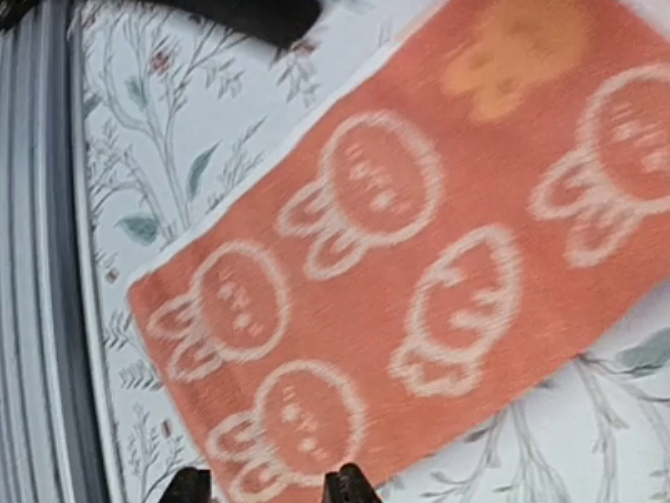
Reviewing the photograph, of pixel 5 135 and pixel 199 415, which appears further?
pixel 5 135

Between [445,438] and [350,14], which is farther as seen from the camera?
[350,14]

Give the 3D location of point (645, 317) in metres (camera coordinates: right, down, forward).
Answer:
(0.103, 0.023, 0.169)

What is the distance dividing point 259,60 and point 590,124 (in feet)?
0.513

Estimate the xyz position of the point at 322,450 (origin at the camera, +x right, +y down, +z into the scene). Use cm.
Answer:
(-0.3, 7.4, 20.3)

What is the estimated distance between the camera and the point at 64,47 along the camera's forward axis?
1.131ft

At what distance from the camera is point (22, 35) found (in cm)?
38.0

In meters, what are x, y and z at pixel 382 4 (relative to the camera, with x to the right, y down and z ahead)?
(0.023, -0.106, 0.230)

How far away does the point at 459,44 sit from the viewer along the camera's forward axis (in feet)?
0.653

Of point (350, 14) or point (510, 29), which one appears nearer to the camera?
point (510, 29)

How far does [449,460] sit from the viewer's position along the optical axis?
0.194 meters

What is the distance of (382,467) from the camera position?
192 mm

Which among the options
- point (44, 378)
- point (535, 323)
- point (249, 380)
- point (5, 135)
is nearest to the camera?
point (535, 323)

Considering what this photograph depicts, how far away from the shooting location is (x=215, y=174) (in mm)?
261

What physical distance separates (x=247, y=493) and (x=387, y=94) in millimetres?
165

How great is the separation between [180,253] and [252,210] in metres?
0.040

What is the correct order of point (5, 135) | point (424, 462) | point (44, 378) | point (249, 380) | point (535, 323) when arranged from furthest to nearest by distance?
1. point (5, 135)
2. point (44, 378)
3. point (249, 380)
4. point (424, 462)
5. point (535, 323)

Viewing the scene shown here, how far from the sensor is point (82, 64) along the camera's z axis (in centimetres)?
33.0

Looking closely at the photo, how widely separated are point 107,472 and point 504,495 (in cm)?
20.6

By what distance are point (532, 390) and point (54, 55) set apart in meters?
0.362

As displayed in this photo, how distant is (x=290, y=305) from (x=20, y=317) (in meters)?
0.213

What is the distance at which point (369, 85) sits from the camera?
0.709 ft

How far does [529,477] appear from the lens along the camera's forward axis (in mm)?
180
